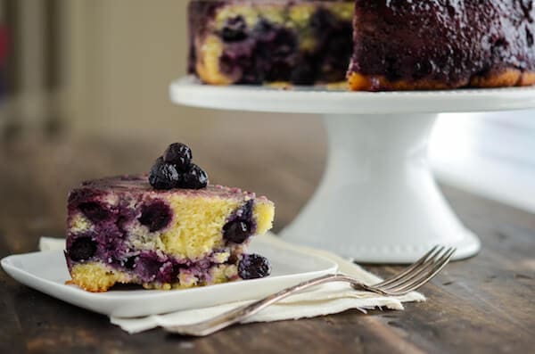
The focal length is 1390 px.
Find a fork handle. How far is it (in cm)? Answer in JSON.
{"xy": [259, 306], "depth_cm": 68.3}
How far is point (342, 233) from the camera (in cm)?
86.9
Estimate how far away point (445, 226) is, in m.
0.875
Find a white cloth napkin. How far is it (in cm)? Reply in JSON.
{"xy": [283, 308], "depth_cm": 70.7}
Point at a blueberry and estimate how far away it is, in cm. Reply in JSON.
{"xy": [163, 175], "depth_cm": 72.6}
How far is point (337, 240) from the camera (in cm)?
86.6
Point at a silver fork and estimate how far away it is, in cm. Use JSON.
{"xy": [383, 289], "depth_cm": 74.4}
